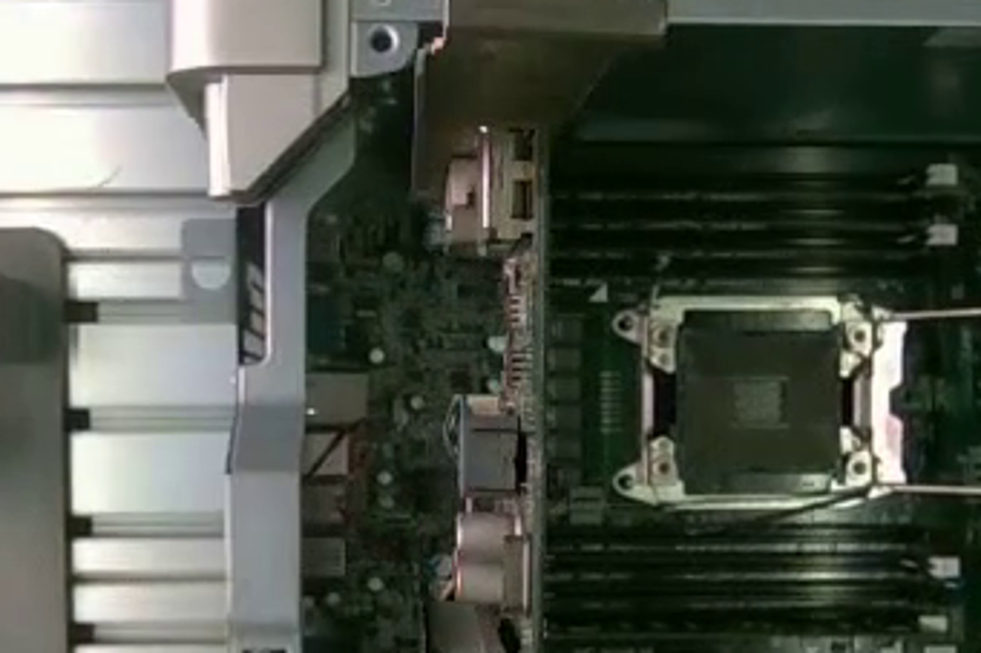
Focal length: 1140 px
Q: Across, is the CPU socket bigger than 10 cm? Return a boolean.
A: false
Q: What is the distance between the camera and the CPU socket?
A: It's roughly 40.1 cm from the lens.
